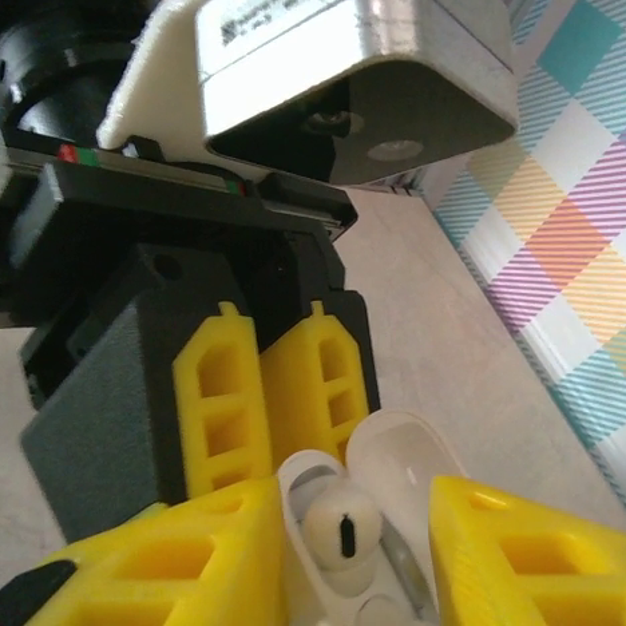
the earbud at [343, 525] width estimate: 0.7 inches
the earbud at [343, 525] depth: 3.8 inches
